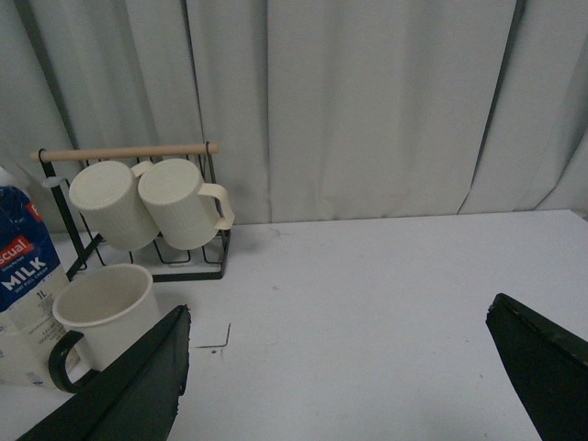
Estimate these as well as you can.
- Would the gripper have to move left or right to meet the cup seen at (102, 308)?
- Left.
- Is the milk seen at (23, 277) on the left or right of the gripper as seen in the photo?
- Left.
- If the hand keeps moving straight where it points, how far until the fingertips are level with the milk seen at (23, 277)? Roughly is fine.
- Approx. 18 centimeters.
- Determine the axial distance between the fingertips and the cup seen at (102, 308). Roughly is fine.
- Approx. 23 centimeters.
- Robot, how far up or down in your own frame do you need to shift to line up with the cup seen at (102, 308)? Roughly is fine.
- 22 centimeters down.
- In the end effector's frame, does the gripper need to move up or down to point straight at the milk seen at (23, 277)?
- Down.
